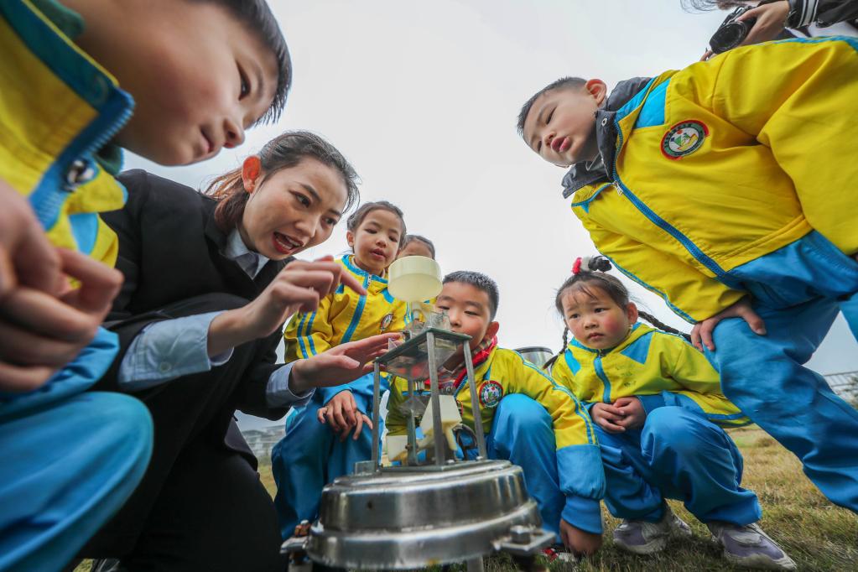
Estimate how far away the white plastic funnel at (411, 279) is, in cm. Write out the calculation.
Edges: (387, 279), (442, 279)
True span ≈ 11.5 cm
Apparent span = 442 − 387 = 55 px
Focal length ≈ 370 px
Distance from the camera = focal length × true span / apparent span = 370 × 11.5 / 55 = 77.4 cm
